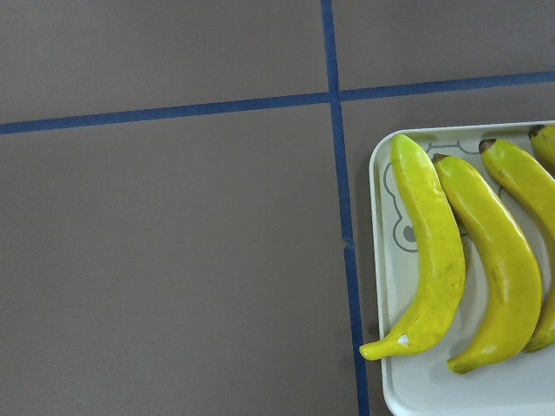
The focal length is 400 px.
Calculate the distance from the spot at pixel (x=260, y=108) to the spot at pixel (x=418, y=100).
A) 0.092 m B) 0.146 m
B
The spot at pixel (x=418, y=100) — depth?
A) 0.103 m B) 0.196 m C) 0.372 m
C
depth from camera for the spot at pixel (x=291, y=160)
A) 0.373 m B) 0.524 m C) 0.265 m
A
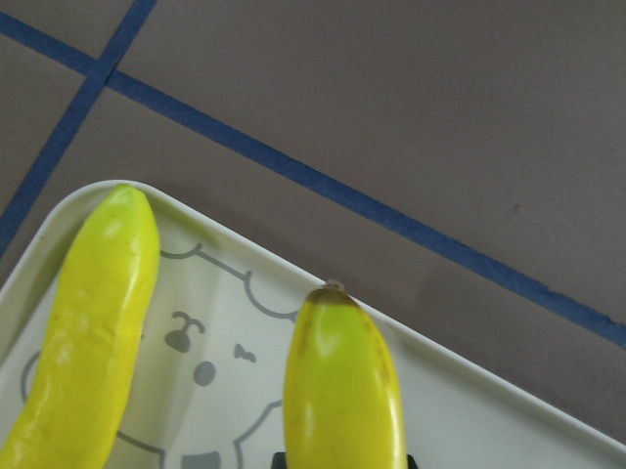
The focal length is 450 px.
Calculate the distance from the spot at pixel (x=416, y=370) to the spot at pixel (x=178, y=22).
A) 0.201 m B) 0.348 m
A
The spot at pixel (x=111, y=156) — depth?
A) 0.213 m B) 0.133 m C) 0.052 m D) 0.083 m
A
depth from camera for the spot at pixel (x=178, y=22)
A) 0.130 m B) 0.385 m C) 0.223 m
C
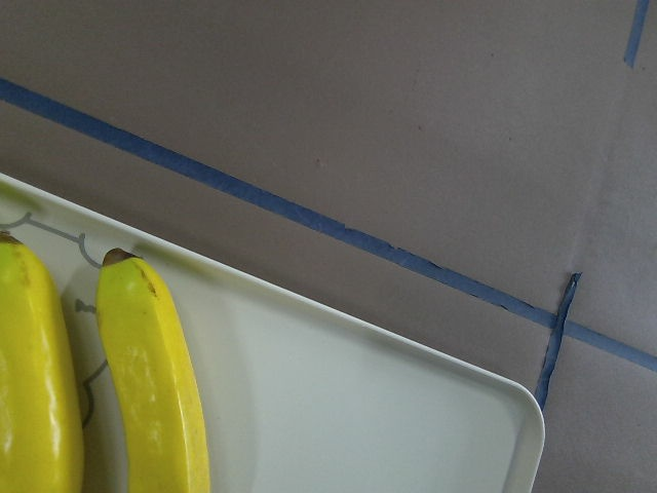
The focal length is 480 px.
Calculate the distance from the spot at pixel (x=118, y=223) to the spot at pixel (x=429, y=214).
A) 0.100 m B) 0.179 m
B
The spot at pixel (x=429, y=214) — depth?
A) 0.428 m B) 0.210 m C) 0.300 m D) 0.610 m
C
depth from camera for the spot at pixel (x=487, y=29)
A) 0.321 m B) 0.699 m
A
